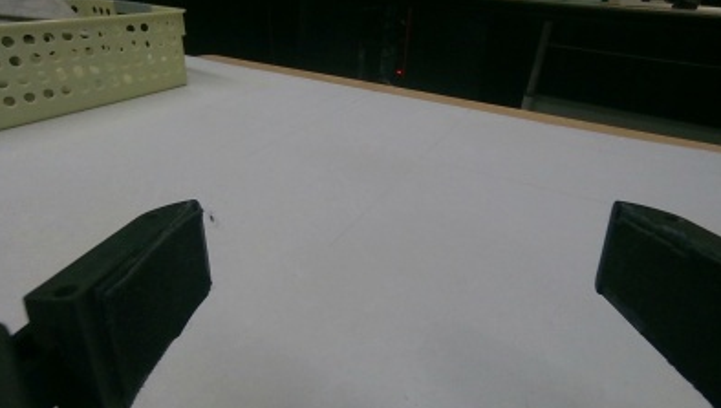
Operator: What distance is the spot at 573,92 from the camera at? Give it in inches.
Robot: The camera is 58.5 in from the spot at 573,92.
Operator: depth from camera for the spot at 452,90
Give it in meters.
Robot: Somewhere near 1.746 m.
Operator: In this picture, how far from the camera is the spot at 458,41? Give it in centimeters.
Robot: That's 164.3 cm.
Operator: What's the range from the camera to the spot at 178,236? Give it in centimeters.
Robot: The spot at 178,236 sits about 7.6 cm away.
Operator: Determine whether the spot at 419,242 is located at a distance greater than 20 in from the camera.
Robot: No
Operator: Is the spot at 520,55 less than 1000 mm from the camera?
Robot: No
